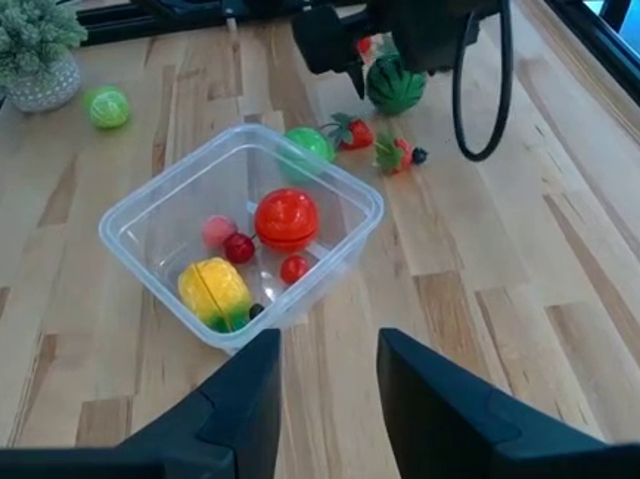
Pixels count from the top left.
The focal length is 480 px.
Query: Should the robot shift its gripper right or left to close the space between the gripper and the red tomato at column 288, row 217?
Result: Left.
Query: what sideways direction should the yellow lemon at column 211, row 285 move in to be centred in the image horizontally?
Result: Right.
